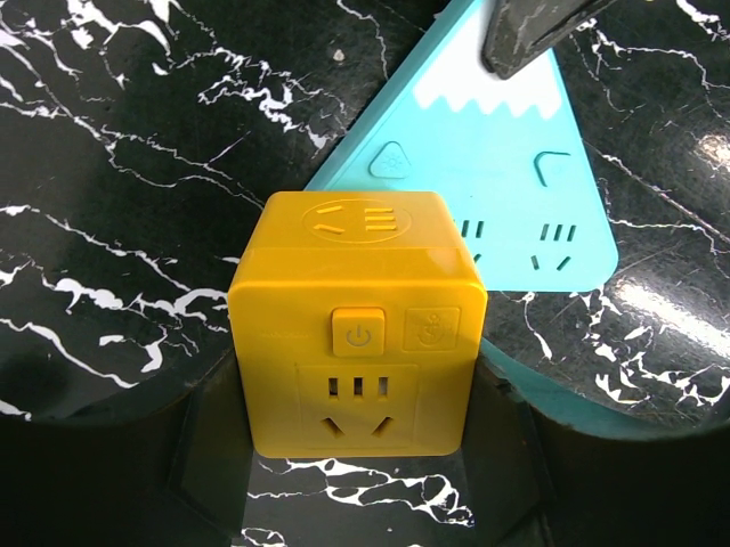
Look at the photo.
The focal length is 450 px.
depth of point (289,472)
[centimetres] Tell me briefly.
From the lens, point (289,472) is about 23.6 cm away.
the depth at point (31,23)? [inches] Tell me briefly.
The z-distance from the camera to point (31,23) is 6.9 in.
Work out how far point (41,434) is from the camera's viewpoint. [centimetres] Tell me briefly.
The range from the camera to point (41,434) is 4.3 cm.
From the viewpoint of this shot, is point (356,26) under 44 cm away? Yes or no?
yes
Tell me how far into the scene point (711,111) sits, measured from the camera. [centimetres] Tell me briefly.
The z-distance from the camera to point (711,111) is 22.4 cm.
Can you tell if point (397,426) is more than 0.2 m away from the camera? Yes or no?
no
